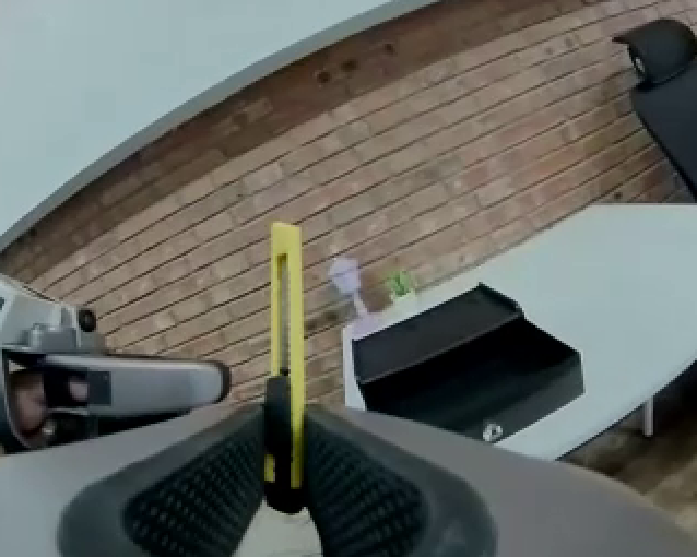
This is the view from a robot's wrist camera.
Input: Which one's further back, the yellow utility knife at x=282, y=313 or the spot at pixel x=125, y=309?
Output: As for the yellow utility knife at x=282, y=313 and the spot at pixel x=125, y=309, the farther away is the spot at pixel x=125, y=309.
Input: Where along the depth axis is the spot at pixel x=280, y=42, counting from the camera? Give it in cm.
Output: The camera depth at the spot at pixel x=280, y=42 is 60.8cm.
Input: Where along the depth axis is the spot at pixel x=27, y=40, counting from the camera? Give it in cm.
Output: The spot at pixel x=27, y=40 sits 52.7cm from the camera.
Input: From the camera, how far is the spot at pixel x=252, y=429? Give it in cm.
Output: The picture puts the spot at pixel x=252, y=429 at a depth of 10.5cm.
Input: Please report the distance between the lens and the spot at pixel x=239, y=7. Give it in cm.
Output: The estimated depth of the spot at pixel x=239, y=7 from the camera is 57.9cm.
